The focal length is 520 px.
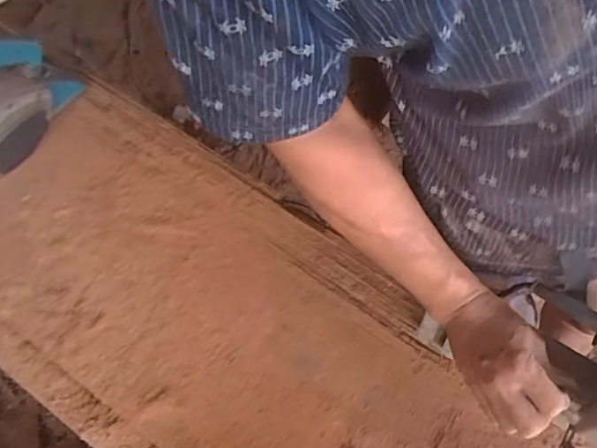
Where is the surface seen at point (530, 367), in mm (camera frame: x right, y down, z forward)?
(197, 122, 417)

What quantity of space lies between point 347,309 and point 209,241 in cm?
21.8

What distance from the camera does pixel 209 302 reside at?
27.73 inches

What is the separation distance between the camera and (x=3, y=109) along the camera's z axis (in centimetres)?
81.0

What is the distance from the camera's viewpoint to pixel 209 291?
71.2 centimetres

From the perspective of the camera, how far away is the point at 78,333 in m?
0.707

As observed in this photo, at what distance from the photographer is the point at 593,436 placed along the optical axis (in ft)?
1.384

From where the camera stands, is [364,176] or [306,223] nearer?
[364,176]

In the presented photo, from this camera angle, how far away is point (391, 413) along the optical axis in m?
0.620

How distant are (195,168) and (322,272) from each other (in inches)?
10.42

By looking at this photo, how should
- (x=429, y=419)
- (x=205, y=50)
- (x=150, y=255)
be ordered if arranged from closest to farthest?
(x=205, y=50)
(x=429, y=419)
(x=150, y=255)

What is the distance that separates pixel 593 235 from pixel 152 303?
54.2cm

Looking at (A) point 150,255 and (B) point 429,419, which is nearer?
(B) point 429,419

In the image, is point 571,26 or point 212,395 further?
point 212,395

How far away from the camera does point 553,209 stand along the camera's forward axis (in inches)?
15.65

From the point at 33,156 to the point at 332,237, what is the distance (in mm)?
457

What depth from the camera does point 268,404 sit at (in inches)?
24.74

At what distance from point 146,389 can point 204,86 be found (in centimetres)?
43.1

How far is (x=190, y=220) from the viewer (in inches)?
30.82

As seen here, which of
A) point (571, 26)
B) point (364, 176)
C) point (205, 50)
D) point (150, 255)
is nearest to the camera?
point (571, 26)

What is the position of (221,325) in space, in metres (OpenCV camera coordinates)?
(-0.098, 0.135, 0.690)

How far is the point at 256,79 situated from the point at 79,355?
1.645ft

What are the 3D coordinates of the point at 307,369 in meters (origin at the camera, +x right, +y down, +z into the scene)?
(0.012, 0.184, 0.649)
